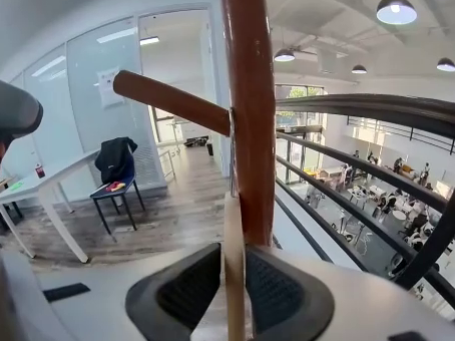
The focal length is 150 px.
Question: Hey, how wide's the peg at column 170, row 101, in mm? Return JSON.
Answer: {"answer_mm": 18}

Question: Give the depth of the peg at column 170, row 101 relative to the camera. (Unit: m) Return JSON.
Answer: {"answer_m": 0.09}

